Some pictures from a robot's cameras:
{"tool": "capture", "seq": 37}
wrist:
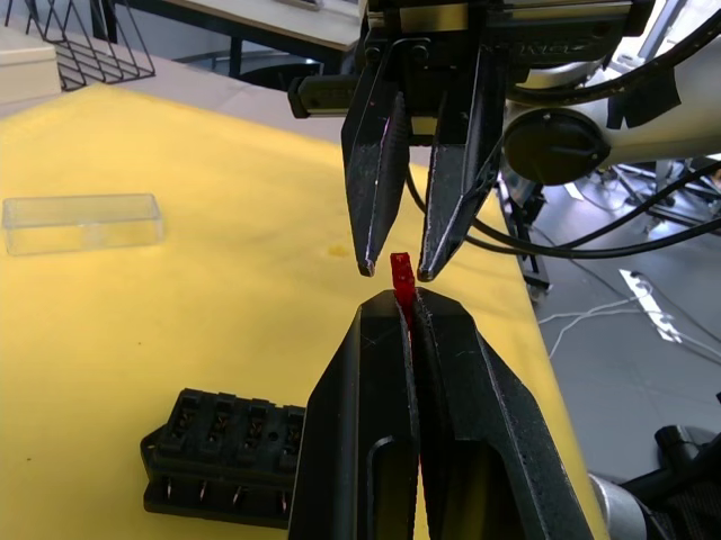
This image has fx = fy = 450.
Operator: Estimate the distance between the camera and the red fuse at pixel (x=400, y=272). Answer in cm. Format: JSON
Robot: {"value_cm": 9.4}
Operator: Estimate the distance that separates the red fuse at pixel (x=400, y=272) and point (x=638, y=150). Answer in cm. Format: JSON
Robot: {"value_cm": 25.6}
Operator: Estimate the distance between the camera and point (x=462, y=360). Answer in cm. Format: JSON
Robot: {"value_cm": 6.8}
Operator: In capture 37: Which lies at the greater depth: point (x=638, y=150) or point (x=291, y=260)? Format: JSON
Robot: {"value": "point (x=291, y=260)"}
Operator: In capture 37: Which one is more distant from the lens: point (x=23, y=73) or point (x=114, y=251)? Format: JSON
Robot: {"value": "point (x=23, y=73)"}
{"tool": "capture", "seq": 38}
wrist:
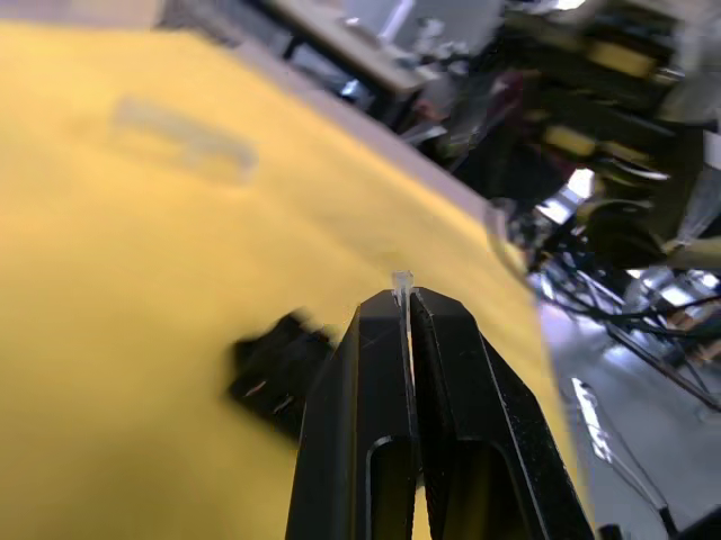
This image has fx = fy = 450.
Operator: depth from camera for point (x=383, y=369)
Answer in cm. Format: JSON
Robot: {"value_cm": 6.6}
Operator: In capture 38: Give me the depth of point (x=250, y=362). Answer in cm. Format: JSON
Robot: {"value_cm": 18.5}
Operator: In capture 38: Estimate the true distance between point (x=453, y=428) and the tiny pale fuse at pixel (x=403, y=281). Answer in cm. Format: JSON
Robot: {"value_cm": 4.6}
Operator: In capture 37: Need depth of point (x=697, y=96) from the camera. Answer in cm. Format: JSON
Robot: {"value_cm": 25.3}
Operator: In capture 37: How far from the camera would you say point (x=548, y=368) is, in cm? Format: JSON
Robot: {"value_cm": 30.8}
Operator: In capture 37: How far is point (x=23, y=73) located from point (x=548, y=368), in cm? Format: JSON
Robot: {"value_cm": 60.4}
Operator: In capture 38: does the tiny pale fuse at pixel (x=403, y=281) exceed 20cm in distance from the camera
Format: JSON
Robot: {"value": false}
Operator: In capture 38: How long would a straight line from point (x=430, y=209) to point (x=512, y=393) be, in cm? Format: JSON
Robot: {"value_cm": 48.1}
